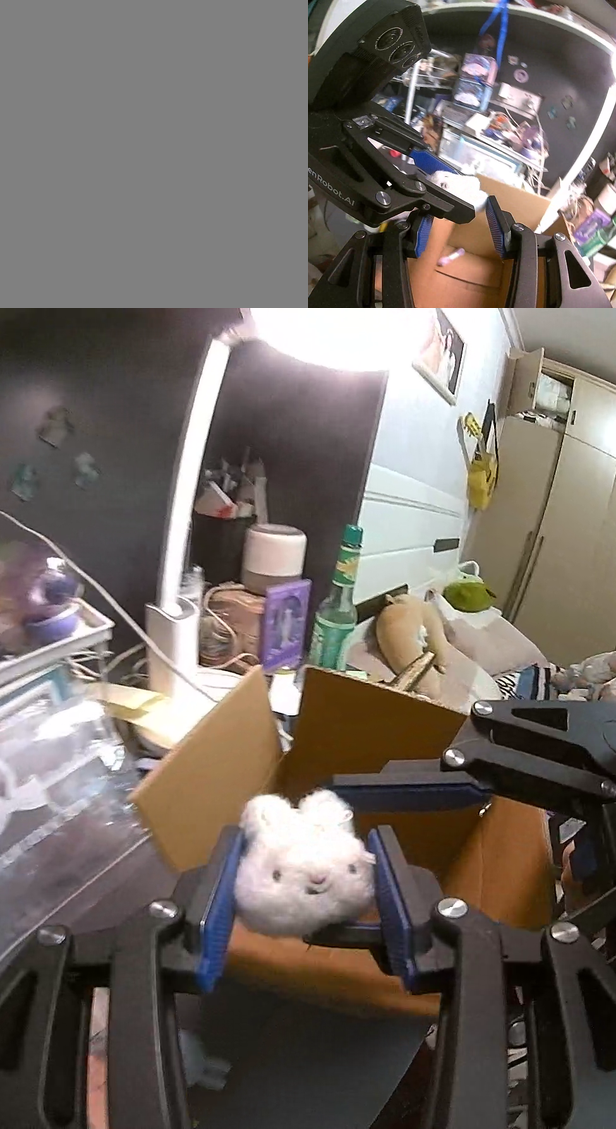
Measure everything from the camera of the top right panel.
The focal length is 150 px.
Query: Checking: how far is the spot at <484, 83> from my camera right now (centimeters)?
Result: About 39cm from the camera.
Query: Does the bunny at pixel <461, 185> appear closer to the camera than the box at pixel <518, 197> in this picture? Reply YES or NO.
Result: YES
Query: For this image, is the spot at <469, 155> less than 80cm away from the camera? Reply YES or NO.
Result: YES
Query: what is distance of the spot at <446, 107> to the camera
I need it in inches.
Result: The camera is 17in from the spot at <446, 107>.
